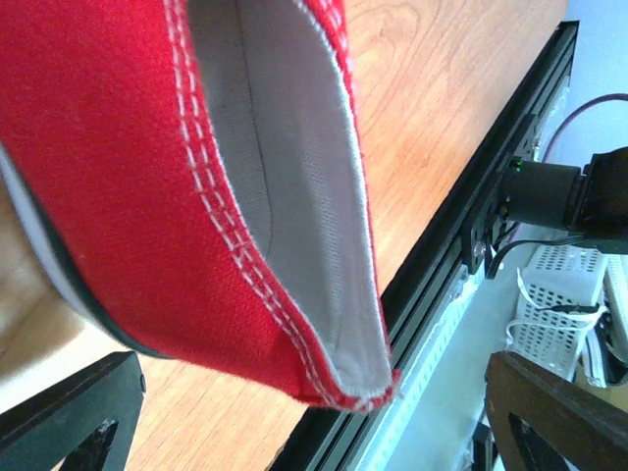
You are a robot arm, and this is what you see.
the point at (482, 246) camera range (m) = 0.372
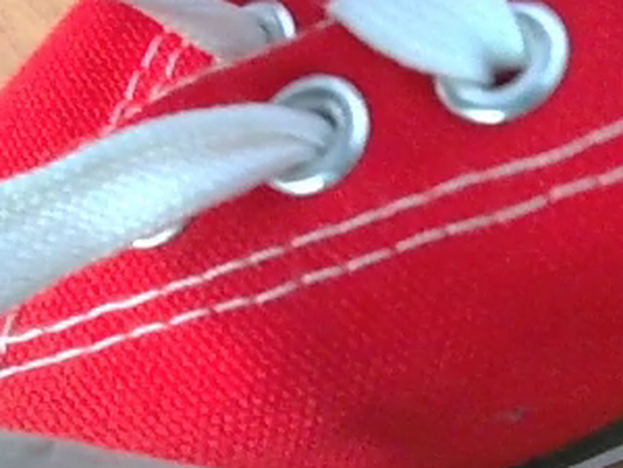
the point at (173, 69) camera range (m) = 0.082
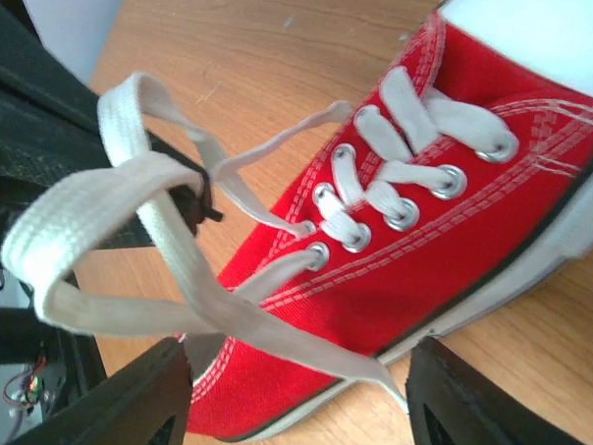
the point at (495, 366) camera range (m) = 0.134
